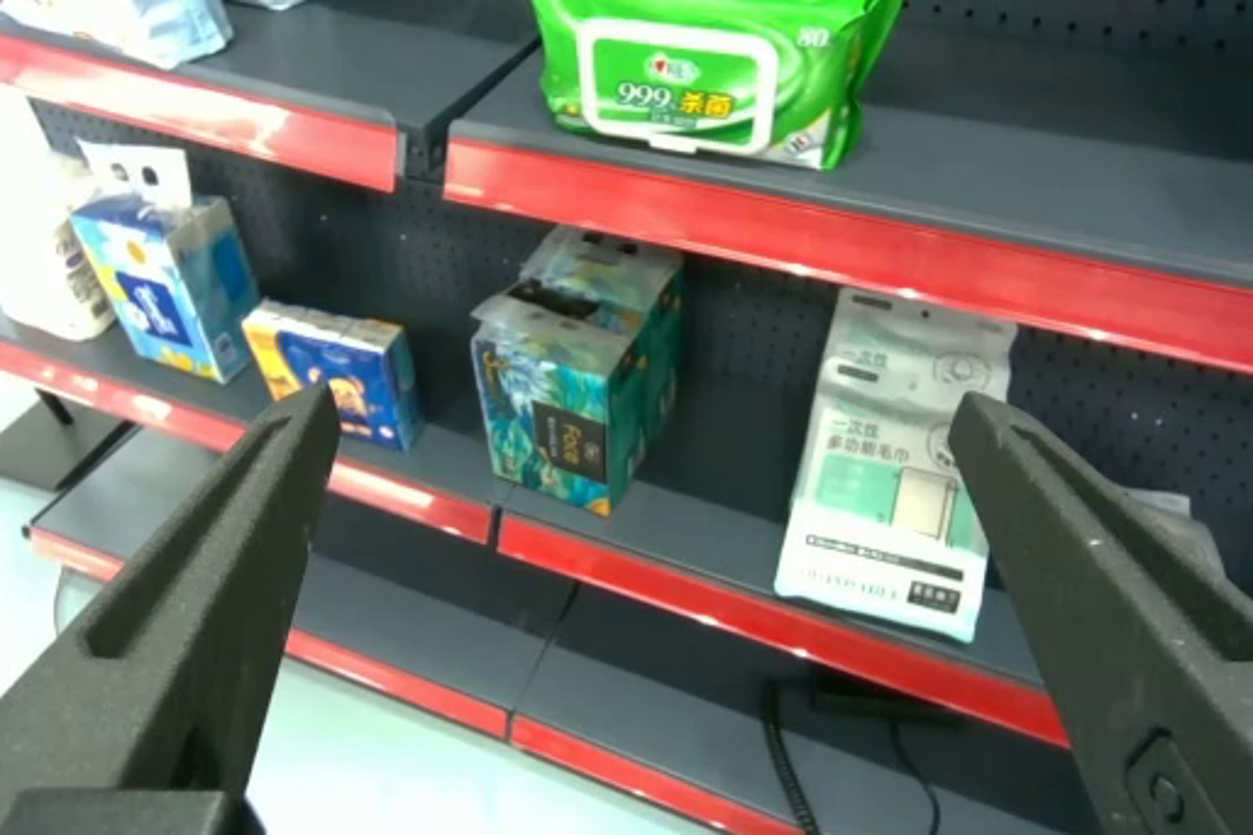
How far is the green wipes pack at (685, 74) from the teal box at (164, 252)?
Close to 55.6cm.
Which is the more distant of the teal box at (164, 252) and the green wipes pack at (685, 74)?
The teal box is the more distant one.
Is the breadth of the teal box at (164, 252) smaller than 30cm?
yep
